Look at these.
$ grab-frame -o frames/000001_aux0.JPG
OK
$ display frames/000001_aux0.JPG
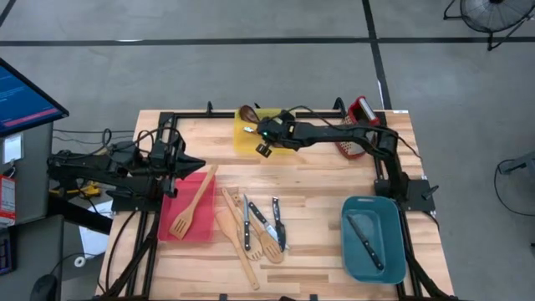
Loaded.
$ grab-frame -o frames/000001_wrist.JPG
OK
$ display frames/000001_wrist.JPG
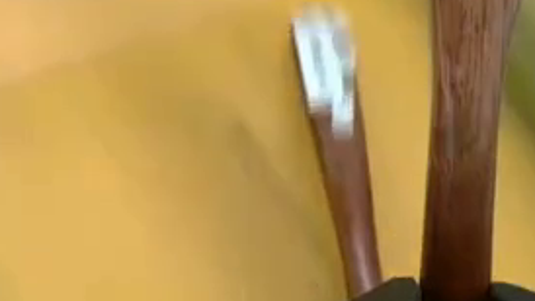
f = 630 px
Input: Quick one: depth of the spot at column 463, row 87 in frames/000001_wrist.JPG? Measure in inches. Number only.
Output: 3.5
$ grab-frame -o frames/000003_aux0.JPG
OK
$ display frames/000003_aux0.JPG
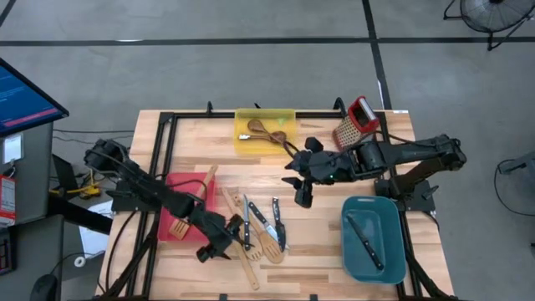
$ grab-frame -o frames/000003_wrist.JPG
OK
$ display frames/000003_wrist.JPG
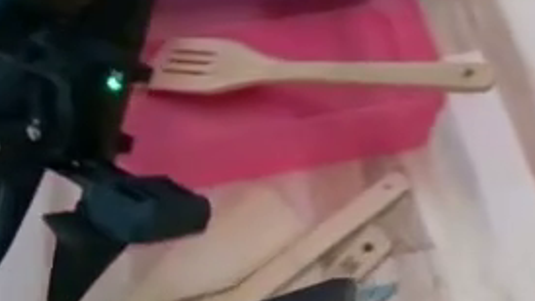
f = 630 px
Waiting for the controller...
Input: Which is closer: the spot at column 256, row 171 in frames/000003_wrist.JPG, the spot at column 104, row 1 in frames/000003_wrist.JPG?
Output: spot at column 104, row 1 in frames/000003_wrist.JPG
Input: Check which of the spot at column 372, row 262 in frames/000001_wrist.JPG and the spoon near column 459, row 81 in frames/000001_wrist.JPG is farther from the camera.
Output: spot at column 372, row 262 in frames/000001_wrist.JPG
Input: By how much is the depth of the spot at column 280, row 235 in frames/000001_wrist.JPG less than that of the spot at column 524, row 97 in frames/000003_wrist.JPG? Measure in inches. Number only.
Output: 12.5
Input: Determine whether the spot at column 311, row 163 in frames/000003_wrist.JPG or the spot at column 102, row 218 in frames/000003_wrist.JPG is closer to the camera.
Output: spot at column 102, row 218 in frames/000003_wrist.JPG
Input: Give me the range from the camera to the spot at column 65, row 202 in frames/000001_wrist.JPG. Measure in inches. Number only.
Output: 7.8
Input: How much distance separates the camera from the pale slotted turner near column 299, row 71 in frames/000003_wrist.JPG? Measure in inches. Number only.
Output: 20.4
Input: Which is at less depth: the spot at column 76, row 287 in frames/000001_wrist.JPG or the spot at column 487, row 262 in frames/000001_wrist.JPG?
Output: spot at column 487, row 262 in frames/000001_wrist.JPG
